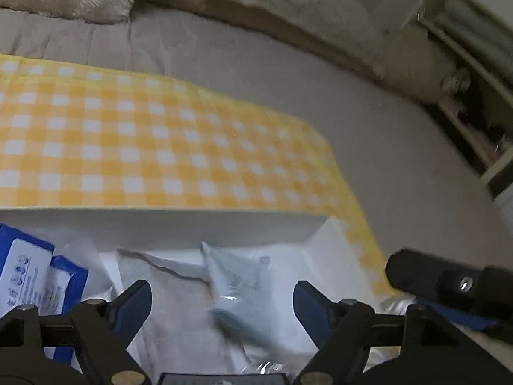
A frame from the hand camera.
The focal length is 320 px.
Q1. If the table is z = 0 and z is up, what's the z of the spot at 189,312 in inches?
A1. It's 1.0 inches up.

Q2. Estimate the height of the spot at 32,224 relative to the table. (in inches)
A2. It's 1.6 inches up.

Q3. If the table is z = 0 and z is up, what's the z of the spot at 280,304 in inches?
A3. It's 0.0 inches up.

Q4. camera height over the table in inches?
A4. The camera is at 8.9 inches.

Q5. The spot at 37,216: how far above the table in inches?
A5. Its height is 1.8 inches.

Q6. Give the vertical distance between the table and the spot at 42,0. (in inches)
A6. Its height is 1.1 inches.

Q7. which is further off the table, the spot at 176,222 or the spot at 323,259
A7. It's the spot at 176,222.

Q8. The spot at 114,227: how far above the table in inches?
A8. Its height is 1.4 inches.

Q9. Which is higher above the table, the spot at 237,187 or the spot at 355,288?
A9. It's the spot at 355,288.

